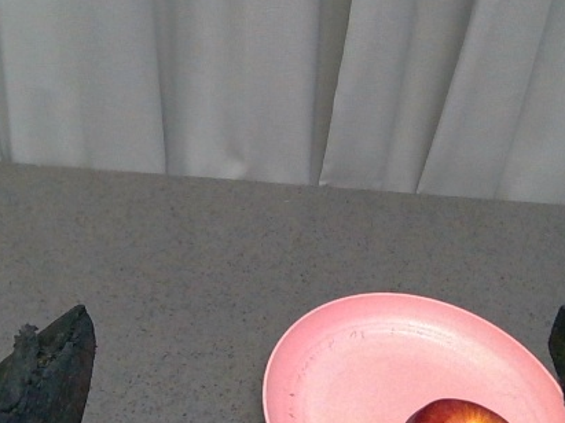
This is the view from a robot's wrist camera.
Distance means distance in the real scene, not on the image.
### How far is point [452, 168] away from point [557, 10]?
8.0 inches

### How far is point [378, 133] from where the picture was taken?
26.3 inches

### In three-dimensional space, how far apart are point [397, 3] and point [503, 116]?
7.2 inches

### What distance separates point [224, 0] from the camera?
23.4 inches

### Find the depth of point [397, 3].
23.0 inches

